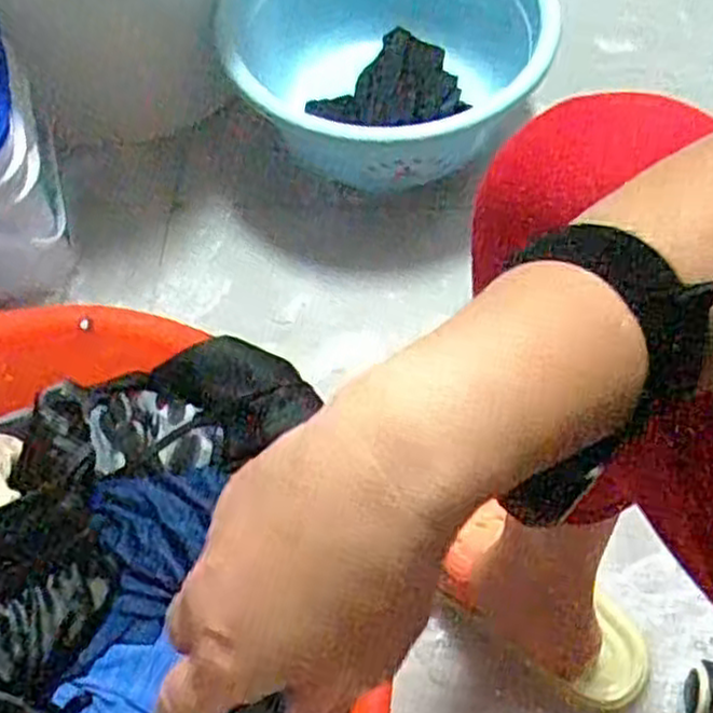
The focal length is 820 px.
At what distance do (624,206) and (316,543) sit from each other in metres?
0.175

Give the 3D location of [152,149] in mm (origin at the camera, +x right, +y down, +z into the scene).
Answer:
(-225, -229, 898)

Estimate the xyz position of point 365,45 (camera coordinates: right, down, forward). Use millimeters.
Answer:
(11, -395, 1021)

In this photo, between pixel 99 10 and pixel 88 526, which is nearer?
pixel 88 526

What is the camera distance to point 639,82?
118.3 centimetres

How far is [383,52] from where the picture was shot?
101.4cm

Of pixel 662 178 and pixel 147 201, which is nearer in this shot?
pixel 662 178

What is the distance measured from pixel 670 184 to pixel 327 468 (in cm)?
16.8

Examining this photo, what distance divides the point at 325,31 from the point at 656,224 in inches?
31.77

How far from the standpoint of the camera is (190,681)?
0.861 feet

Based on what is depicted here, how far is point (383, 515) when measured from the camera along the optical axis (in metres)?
0.229

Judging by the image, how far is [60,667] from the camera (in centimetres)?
44.7

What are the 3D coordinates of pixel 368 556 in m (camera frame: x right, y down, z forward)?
(0.003, 0.056, 0.231)

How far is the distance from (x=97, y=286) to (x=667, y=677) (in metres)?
0.656

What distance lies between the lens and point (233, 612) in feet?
0.814

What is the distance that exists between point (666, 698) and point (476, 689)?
15.2cm

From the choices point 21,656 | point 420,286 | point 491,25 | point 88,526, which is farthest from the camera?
point 491,25

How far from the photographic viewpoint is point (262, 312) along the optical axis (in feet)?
2.856

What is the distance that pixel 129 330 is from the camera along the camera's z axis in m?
0.669

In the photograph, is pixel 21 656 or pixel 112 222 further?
pixel 112 222

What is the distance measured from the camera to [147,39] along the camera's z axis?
888 mm

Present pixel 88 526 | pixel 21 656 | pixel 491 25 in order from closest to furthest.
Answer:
pixel 21 656, pixel 88 526, pixel 491 25

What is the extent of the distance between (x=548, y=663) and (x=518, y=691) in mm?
33
